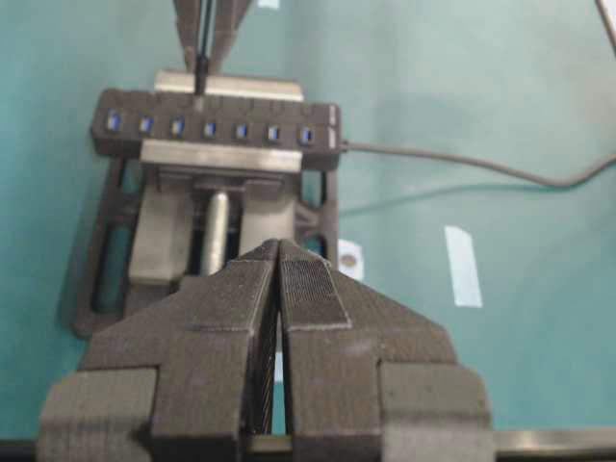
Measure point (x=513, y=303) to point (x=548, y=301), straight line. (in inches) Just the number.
1.0
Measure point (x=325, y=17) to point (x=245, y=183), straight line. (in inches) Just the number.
9.2
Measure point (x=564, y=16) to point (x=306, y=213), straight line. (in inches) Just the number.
13.9
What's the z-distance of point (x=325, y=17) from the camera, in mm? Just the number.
540
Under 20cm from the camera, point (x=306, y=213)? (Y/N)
N
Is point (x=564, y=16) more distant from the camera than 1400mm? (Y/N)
N
